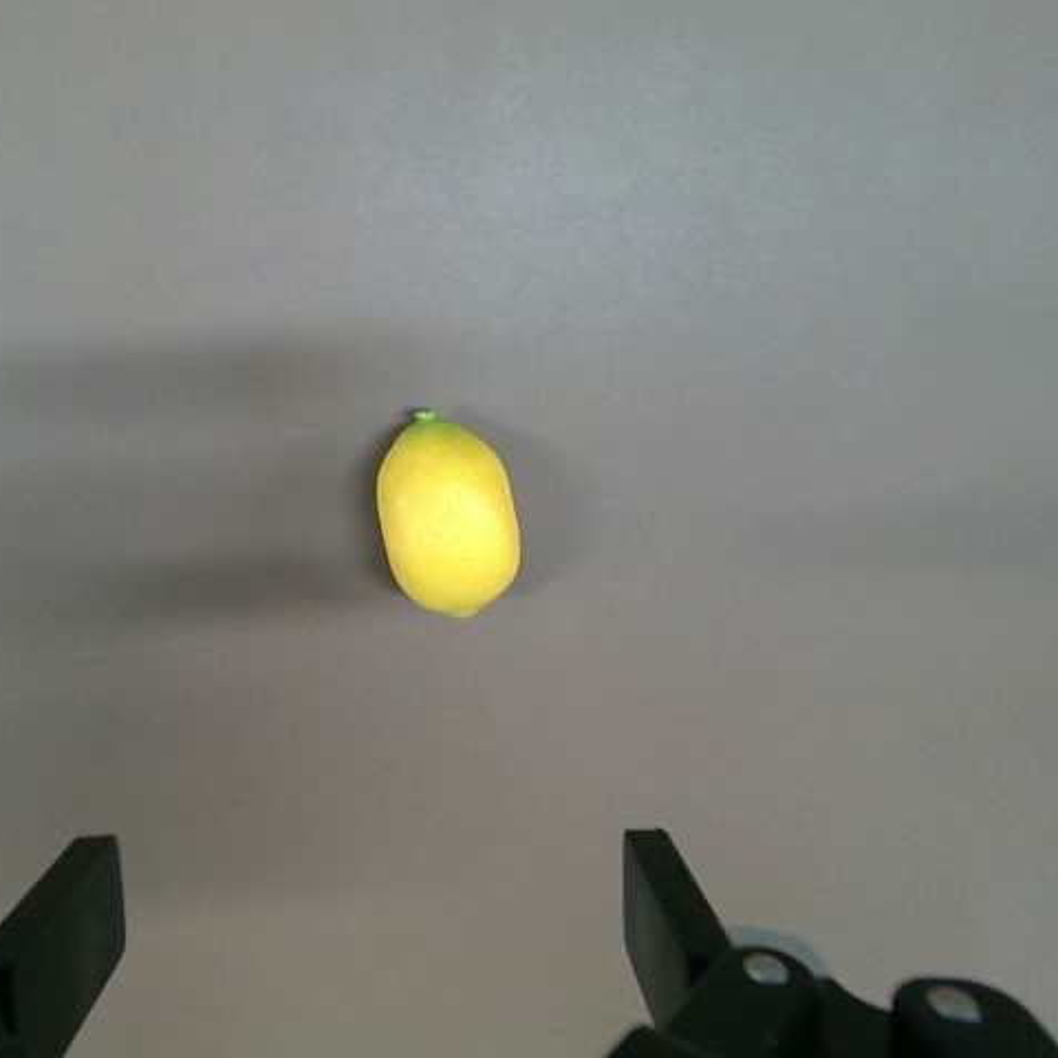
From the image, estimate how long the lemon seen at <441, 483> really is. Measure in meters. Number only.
0.093
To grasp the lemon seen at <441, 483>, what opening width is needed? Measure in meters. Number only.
0.057
